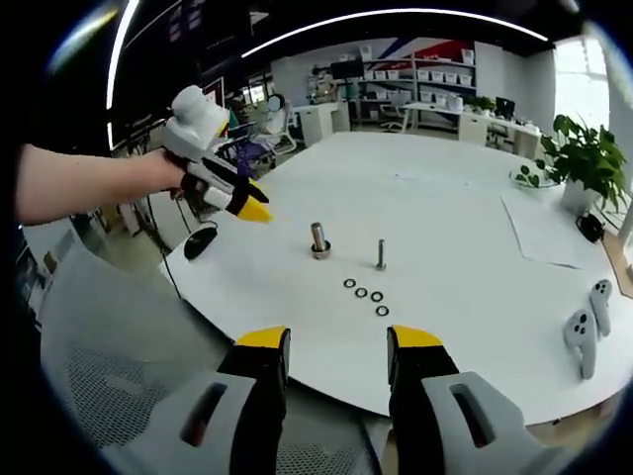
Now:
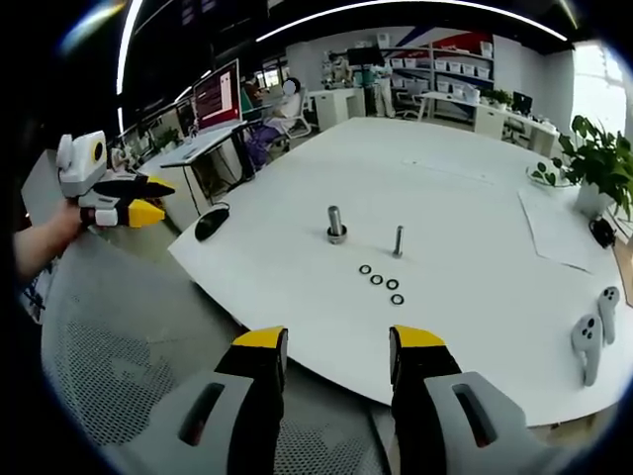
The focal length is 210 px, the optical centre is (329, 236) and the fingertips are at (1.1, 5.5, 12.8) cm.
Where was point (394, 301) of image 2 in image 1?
[379, 313]
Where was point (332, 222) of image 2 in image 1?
[316, 238]
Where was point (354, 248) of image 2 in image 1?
[338, 263]
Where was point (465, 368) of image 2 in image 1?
[462, 369]
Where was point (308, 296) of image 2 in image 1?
[295, 311]
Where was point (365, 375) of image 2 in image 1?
[358, 386]
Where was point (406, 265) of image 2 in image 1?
[389, 277]
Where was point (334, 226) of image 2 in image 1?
[318, 242]
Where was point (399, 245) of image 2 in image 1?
[382, 258]
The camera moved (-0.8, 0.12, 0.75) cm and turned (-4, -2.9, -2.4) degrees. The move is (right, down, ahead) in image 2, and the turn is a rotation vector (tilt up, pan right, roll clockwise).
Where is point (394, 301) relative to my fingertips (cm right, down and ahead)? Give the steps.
Match in image 1: (379, 313)
Lens distortion: small
Corrected for the turn = (379, 313) rotated by (4, 2.9, 2.4) degrees = (386, 300)
Disparity in x = 386 − 394 = -8 px, too small to triangulate
Depth ≈ 27.2 cm
Right of the camera ≈ 9.0 cm
Down from the camera ≈ 9.0 cm
From the fingertips = (right, down, depth) − fingertips = (9.0, 9.0, 27.2) − (1.1, 5.5, 12.8) = (7.9, 3.5, 14.4) cm
Between the fingers? no
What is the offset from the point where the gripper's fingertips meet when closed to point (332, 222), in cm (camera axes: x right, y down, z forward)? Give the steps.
Match in image 1: (316, 238)
Lens distortion: small
Corrected for the turn = (316, 238) rotated by (4, 2.9, 2.4) degrees = (327, 223)
Disparity in x = 327 − 332 = -5 px, too small to triangulate
Depth ≈ 34.7 cm
Right of the camera = (x − centre x) × depth / focal length = (332 − 329) × 34.7 / 210 = 0.5 cm
Down from the camera = (y − centre y) × depth / focal length = (222 − 236) × 34.7 / 210 = -2.3 cm
From the fingertips = (right, down, depth) − fingertips = (0.5, -2.3, 34.7) − (1.1, 5.5, 12.8) = (-0.6, -7.8, 21.9) cm
Between the fingers? no
